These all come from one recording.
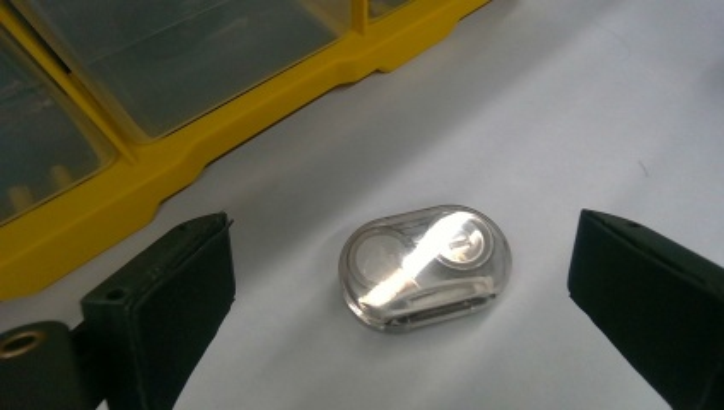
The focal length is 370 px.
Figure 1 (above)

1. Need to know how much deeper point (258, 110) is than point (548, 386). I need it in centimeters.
3.7 cm.
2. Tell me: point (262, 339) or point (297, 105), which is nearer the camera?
Point (262, 339).
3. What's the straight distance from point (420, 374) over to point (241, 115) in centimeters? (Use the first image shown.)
12.7 cm.
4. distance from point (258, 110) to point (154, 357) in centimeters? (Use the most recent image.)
12.5 cm.
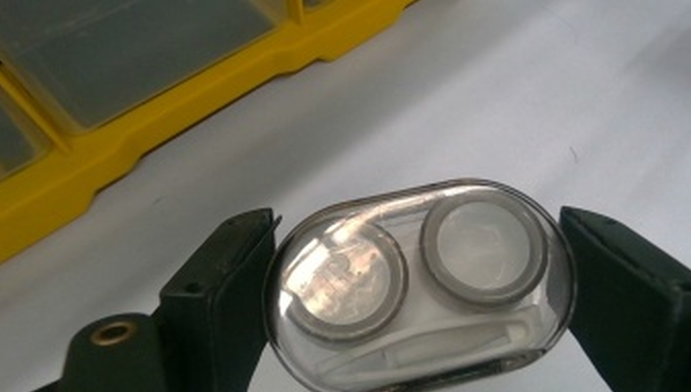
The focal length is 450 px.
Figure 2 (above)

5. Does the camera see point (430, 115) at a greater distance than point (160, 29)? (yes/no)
Yes.
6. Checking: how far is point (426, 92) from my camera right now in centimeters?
23.6 cm.
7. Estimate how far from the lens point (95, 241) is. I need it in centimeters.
19.3 cm.
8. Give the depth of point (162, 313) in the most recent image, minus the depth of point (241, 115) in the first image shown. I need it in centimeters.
-9.2 cm.
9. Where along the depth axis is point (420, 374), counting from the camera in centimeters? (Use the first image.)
13.1 cm.
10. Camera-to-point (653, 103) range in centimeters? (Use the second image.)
22.9 cm.
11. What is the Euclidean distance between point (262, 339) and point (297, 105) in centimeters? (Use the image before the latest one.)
10.7 cm.
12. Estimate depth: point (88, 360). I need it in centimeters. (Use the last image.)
6.1 cm.
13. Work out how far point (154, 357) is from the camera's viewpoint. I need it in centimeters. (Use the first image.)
6.2 cm.
